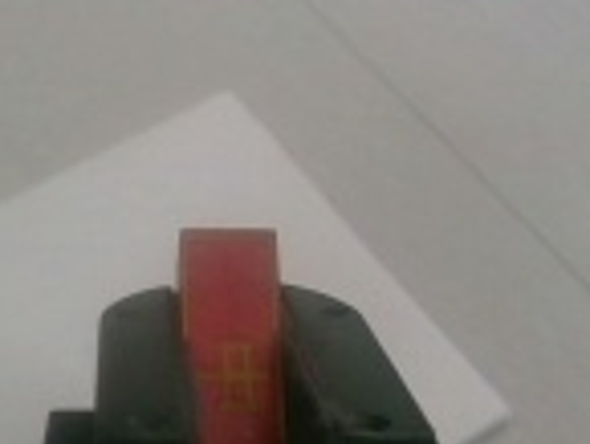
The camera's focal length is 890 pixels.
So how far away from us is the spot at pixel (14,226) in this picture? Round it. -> approximately 8 in
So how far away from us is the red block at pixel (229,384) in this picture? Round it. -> approximately 4 in
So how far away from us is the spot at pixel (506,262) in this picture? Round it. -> approximately 8 in
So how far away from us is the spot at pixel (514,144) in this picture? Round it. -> approximately 9 in
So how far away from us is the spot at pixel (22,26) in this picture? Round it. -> approximately 10 in
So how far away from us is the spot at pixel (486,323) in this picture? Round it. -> approximately 8 in
